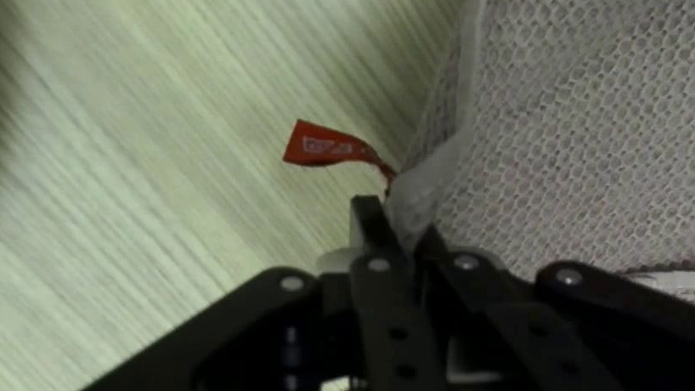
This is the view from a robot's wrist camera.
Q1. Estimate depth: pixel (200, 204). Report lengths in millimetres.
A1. About 210 mm.

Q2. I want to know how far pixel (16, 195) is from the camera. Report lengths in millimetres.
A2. Pixel (16, 195) sits about 196 mm away.

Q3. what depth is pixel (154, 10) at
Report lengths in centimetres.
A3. Approximately 18.4 cm.

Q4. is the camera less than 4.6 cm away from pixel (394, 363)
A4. No

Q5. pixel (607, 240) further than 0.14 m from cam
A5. Yes

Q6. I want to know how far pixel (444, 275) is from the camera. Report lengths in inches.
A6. It's 5.0 in away.

